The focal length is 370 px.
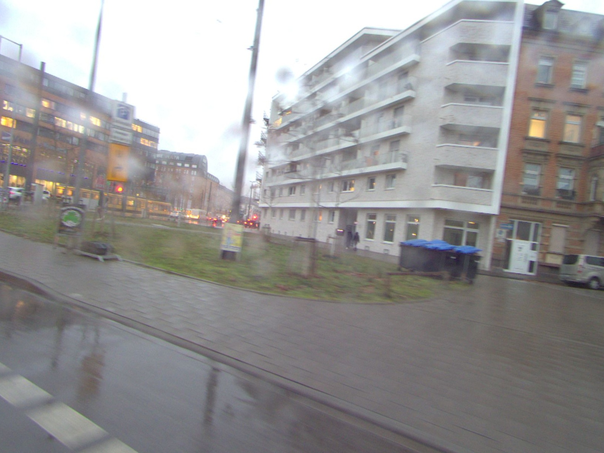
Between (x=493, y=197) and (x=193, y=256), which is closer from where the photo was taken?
(x=193, y=256)

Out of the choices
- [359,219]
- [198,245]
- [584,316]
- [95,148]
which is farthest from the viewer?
[359,219]

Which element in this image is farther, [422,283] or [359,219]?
[359,219]

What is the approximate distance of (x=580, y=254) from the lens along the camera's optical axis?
25.3 metres

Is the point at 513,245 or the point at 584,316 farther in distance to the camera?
the point at 513,245

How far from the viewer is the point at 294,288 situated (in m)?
8.65

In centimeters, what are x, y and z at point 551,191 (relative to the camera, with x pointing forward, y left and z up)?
(2534, -1726, 230)

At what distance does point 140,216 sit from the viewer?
9711 mm

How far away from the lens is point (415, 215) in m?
29.0

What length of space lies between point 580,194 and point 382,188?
14123mm

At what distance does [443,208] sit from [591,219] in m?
9.62

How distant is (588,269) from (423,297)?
58.3 feet

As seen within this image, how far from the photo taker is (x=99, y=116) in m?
9.06

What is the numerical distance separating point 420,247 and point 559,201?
15.9 m

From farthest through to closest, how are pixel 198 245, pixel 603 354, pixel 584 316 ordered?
pixel 198 245, pixel 584 316, pixel 603 354

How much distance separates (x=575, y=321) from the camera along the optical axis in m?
8.80

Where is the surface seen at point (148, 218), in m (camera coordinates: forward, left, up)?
(9.75, 3.96, 0.20)

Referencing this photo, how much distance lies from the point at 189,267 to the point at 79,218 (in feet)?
11.6

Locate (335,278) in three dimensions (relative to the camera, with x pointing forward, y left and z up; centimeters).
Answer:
(1131, -102, -153)

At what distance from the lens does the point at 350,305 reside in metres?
7.60

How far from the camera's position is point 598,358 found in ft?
18.4

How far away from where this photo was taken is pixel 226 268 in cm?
1079

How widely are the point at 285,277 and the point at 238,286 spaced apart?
6.18 ft
